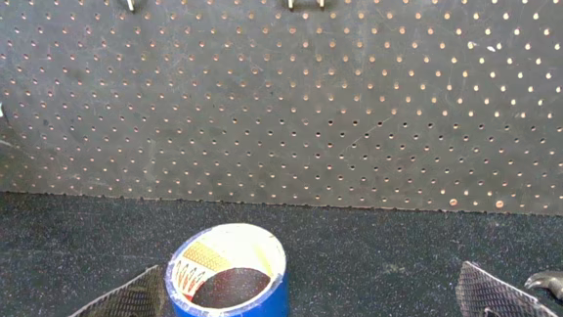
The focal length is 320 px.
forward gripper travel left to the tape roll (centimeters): 14.6
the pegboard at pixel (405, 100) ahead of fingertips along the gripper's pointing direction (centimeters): 23.8
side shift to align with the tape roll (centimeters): 7.5 left
